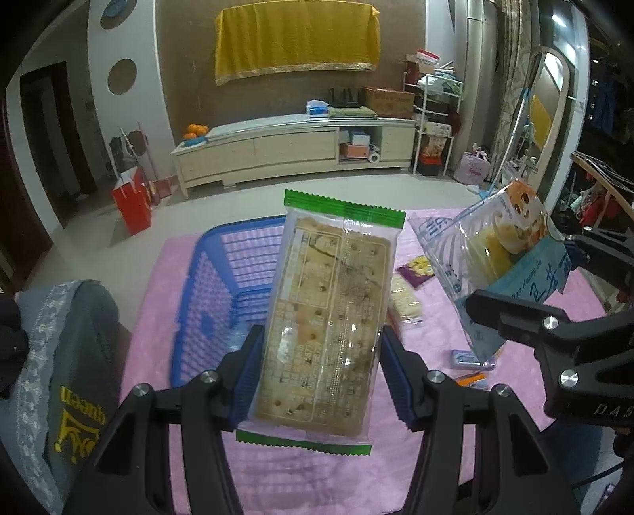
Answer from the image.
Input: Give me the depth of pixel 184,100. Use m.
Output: 1.268 meters
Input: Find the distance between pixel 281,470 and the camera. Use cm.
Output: 20.5 centimeters
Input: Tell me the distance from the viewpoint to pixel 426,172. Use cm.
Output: 162.7 centimeters
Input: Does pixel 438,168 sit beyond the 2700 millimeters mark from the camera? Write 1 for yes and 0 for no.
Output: 0
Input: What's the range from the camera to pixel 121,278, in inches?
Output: 38.7 inches
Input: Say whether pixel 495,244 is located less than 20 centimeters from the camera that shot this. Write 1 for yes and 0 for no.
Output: 1
